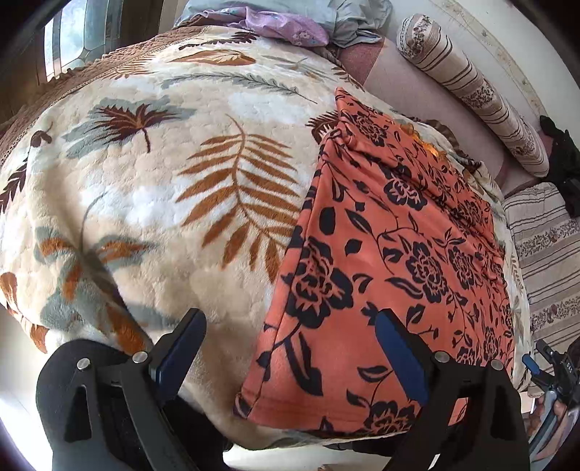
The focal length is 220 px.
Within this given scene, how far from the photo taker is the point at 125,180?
135 mm

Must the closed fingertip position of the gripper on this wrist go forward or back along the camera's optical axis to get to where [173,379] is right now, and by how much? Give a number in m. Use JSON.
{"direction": "back", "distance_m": 0.064}

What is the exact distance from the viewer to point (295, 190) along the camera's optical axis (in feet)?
0.63

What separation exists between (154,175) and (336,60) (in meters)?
0.61

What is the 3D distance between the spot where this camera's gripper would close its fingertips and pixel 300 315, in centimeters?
1.1

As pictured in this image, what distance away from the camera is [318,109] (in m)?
0.30

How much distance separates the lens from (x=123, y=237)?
0.12m

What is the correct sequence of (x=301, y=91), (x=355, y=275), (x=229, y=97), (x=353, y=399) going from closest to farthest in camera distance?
(x=353, y=399)
(x=355, y=275)
(x=229, y=97)
(x=301, y=91)

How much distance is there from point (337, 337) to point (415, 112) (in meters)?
0.70

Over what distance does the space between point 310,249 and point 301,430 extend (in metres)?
0.14

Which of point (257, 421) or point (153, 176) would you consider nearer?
point (257, 421)

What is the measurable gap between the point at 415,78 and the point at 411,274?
63.8 centimetres

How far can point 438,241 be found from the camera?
0.25 metres

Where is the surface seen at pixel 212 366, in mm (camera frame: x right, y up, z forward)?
(-45, -69, 111)

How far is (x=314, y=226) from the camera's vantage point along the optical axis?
177mm

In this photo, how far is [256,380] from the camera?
11.1cm

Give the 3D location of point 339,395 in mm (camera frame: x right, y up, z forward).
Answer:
(34, -99, 125)

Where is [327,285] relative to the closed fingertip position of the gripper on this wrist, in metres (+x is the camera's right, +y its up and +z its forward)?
(0.028, 0.008, 0.027)

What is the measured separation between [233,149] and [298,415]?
217 millimetres

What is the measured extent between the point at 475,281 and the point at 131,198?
1.408 ft

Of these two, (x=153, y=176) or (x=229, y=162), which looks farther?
(x=229, y=162)

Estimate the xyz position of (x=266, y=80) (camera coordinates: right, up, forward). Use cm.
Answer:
(-3.8, 28.5, 29.5)

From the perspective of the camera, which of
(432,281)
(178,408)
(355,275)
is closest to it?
(178,408)

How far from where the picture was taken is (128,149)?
0.15 metres

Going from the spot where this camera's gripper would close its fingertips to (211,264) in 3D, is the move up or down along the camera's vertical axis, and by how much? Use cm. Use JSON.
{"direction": "up", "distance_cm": 2.5}

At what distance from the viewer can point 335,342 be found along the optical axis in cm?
13.8

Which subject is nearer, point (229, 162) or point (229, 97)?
point (229, 162)
